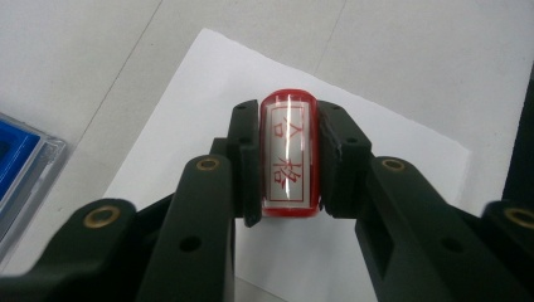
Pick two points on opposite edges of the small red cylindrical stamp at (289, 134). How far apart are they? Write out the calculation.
Actual size ≈ 4.8 cm
Opposite edges: (288, 89), (291, 215)
Size in pixels = √((291 − 288)² + (215 − 89)²) = 126 px
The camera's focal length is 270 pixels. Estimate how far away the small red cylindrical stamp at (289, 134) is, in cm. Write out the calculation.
Depth = focal length × actual size / size in pixels = 270 × 4.8 / 126 = 10.3 cm
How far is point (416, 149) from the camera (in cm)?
13.5
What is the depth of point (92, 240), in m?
0.054
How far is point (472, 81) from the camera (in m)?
0.144
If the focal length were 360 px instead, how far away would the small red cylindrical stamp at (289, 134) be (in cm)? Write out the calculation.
Depth = focal length × actual size / size in pixels = 360 × 4.8 / 126 = 13.7 cm
